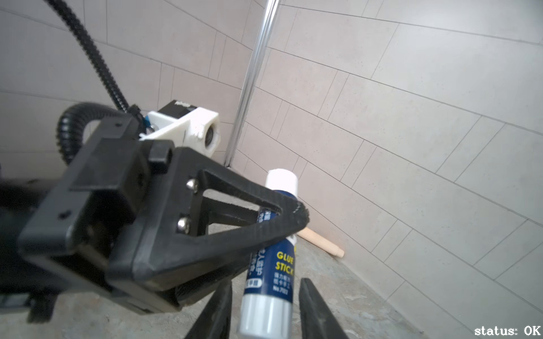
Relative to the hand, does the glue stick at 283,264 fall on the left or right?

right

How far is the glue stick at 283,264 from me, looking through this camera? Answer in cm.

9.6

